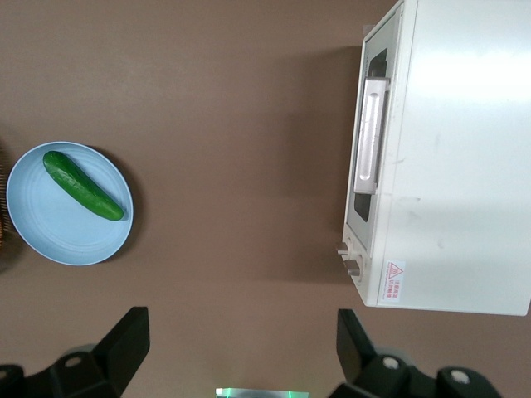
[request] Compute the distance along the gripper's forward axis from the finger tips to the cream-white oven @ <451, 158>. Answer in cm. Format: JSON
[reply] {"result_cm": 21}
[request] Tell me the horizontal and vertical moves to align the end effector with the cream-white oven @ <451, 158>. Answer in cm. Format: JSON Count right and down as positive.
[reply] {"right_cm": 21, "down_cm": -7}
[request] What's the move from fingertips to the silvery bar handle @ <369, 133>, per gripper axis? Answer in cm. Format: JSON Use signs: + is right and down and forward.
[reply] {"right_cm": 12, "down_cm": -10, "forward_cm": 23}
